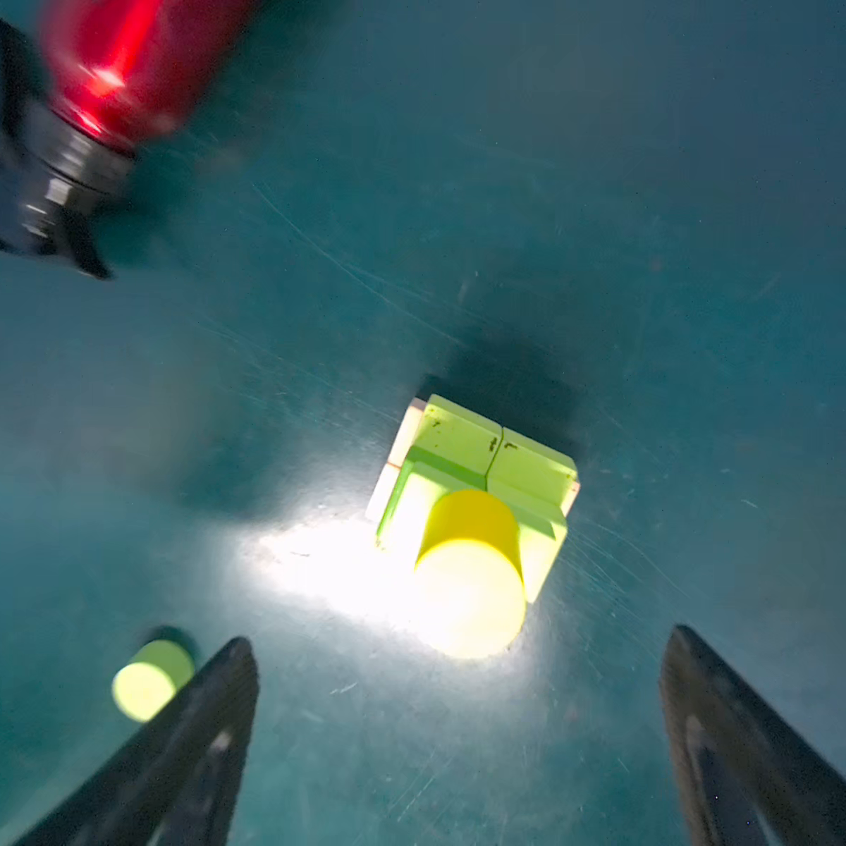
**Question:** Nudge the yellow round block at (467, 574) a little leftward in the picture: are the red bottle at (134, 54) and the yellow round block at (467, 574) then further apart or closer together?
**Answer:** Closer together.

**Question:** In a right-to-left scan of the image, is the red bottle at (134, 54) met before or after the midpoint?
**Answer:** After.

